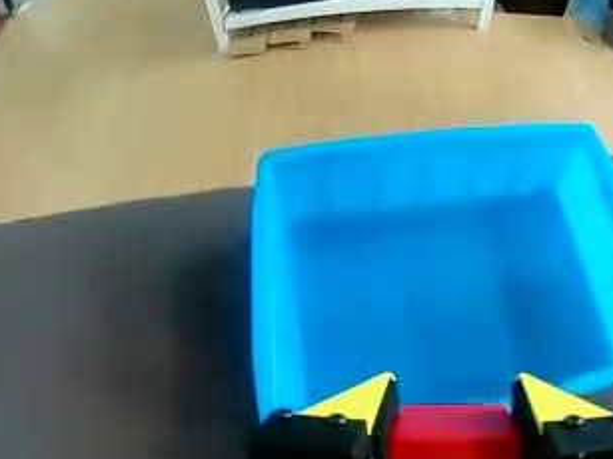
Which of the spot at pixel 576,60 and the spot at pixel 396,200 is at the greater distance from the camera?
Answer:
spot at pixel 576,60
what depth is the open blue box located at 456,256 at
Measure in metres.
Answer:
0.274
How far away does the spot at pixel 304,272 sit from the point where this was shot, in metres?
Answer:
0.284
